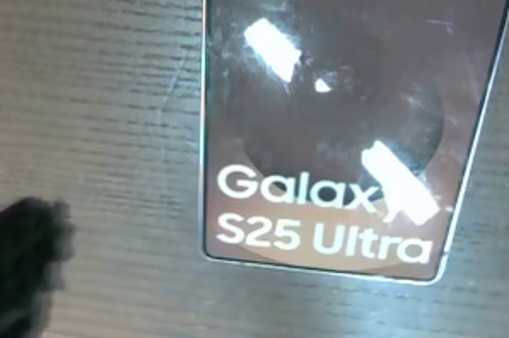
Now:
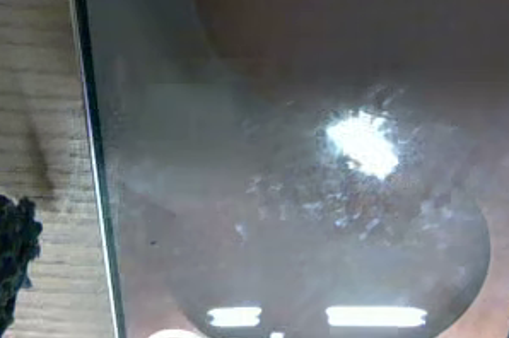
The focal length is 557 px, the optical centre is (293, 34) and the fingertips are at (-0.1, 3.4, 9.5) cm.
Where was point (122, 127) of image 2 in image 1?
[222, 12]
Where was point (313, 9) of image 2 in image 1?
out of view
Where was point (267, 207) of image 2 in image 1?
[304, 73]
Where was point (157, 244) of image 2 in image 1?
[235, 99]
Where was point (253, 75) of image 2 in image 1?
out of view
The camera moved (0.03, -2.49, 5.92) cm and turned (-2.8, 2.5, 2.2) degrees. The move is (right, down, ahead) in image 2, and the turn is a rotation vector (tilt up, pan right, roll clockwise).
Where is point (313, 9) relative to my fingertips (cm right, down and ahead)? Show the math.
Same point in image 1: out of view, so can't triangulate
Depth ≈ 8.5 cm
Right of the camera = (x − centre x) × depth / focal length = (313 − 293) × 8.5 / 557 = 0.3 cm
Down from the camera = (y − centre y) × depth / focal length = (9 − 34) × 8.5 / 557 = -0.4 cm
Offset = (right, down, depth) − fingertips = (0.3, -0.4, 8.5) − (-0.1, 3.4, 9.5) = (0.4, -3.8, -1.0) cm
Between the fingers? no
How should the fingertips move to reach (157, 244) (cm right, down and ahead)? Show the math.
Same point in image 1: (235, 99)
Lens distortion: small
Without the rotation = (235, 99) rotated by (2.8, -2.5, -2.2) degrees = (213, 74)
Disparity in y = 74 − 244 = -170 px
Pixels from centre = 74 − 34 = 40 px
Depth = (focal length × move down − pixels from centre × move ahead) / disparity = (557 × (-2.49) − 40 × 5.92) / (-170) = (-1386.93 − 236.8) / (-170) = -1623.73 / (-170) = 9.6 cm
Right of the camera = (x − centre x) × depth / focal length = (157 − 293) × 9.6 / 557 = -2.3 cm
Down from the camera = (y − centre y) × depth / focal length = (244 − 34) × 9.6 / 557 = 3.6 cm
Offset = (right, down, depth) − fingertips = (-2.3, 3.6, 9.6) − (-0.1, 3.4, 9.5) = (-2.2, 0.2, 0.1) cm
Between the fingers? maybe
